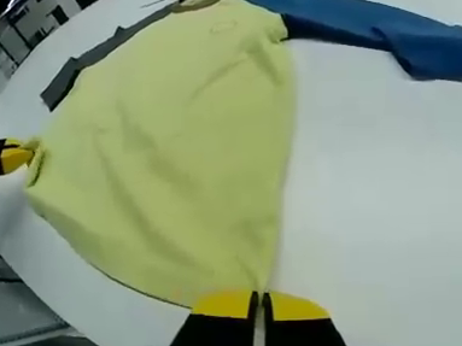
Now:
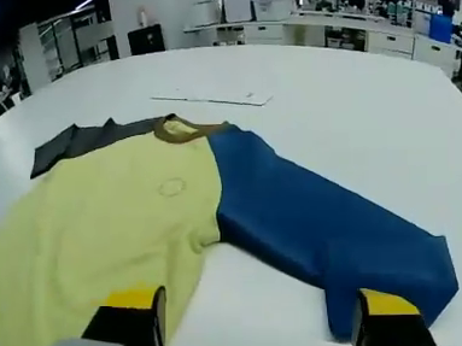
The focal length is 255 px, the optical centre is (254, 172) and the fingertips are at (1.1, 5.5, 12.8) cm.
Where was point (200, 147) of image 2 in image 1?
[230, 2]
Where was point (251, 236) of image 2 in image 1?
[317, 25]
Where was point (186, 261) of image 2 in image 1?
[273, 48]
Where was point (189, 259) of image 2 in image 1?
[275, 47]
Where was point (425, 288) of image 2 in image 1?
out of view
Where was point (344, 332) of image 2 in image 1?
[422, 73]
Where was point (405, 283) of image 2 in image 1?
[449, 42]
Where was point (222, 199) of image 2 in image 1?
[278, 12]
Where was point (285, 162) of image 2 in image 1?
out of view
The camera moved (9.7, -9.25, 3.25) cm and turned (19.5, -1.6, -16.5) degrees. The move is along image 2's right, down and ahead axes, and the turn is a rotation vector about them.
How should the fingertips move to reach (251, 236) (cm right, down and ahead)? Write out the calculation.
Match in image 1: (317, 25)
Lens distortion: too large to triangulate
Estimated depth ≈ 20.0 cm
Right of the camera ≈ -0.2 cm
Down from the camera ≈ 5.2 cm
Offset = (right, down, depth) - fingertips = (-0.2, 5.2, 20.0) - (1.1, 5.5, 12.8) = (-1.3, -0.3, 7.2) cm
Between the fingers? no
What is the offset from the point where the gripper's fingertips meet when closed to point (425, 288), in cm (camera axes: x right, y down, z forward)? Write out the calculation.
Match in image 1: out of view, so can't triangulate
Estimated depth ≈ 13.7 cm
Right of the camera ≈ 12.1 cm
Down from the camera ≈ 8.2 cm
Offset = (right, down, depth) - fingertips = (12.1, 8.2, 13.7) - (1.1, 5.5, 12.8) = (11.0, 2.7, 0.9) cm
Between the fingers? no
